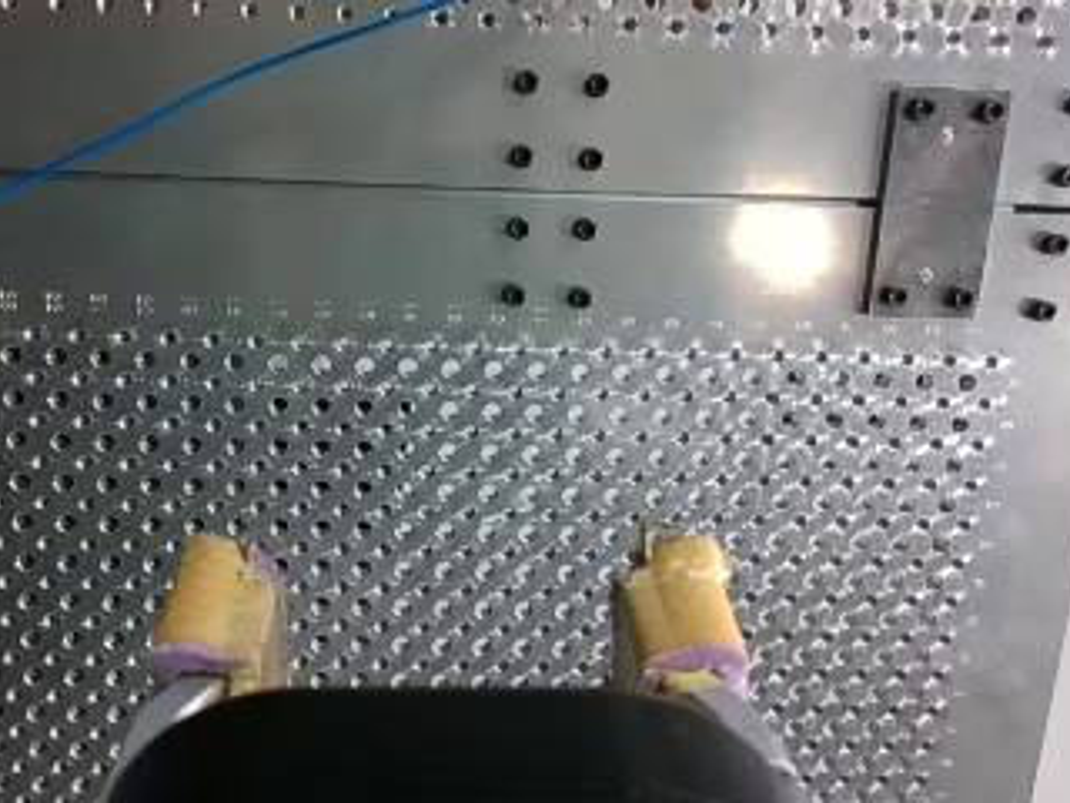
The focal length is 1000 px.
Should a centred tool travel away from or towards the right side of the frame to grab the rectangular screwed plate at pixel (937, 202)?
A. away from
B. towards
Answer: B
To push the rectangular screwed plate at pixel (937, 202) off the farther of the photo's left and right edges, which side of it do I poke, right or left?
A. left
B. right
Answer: B
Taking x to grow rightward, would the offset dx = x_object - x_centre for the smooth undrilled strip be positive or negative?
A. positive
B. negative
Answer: B
